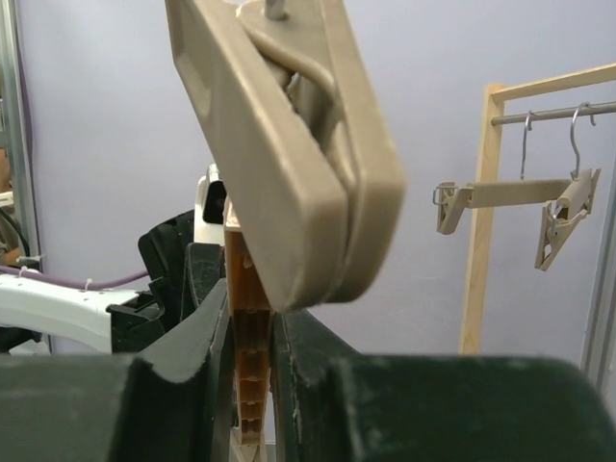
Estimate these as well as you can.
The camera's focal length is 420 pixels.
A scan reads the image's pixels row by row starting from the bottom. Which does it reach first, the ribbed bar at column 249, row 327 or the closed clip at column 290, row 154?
the ribbed bar
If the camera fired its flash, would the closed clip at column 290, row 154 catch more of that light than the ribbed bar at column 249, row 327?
yes
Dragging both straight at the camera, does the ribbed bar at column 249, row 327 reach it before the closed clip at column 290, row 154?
no
